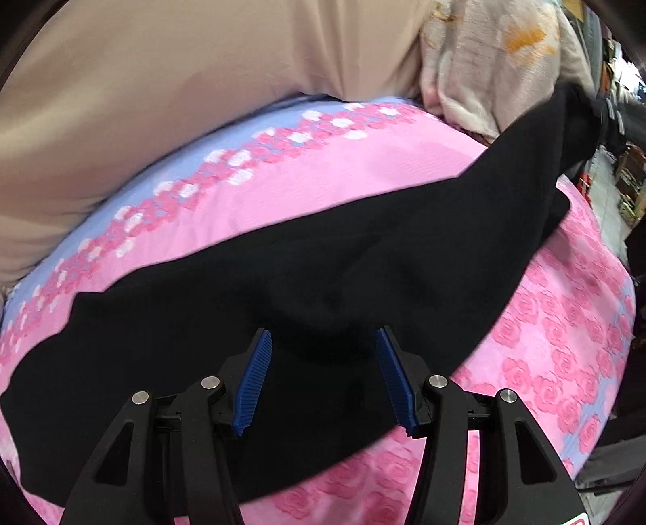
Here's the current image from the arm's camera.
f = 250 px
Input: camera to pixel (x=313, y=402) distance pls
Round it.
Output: ~14 cm
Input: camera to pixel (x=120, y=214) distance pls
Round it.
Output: ~33 cm
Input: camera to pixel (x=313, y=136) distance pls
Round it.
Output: ~38 cm
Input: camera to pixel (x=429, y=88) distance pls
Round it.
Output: ~40 cm
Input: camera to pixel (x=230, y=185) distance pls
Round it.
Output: ~32 cm
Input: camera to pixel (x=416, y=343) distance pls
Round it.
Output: ~15 cm
